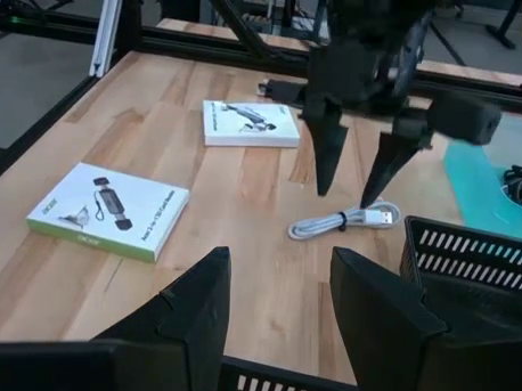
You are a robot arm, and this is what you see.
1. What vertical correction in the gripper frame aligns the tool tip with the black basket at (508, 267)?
0.104 metres down
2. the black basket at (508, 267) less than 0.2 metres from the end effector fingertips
No
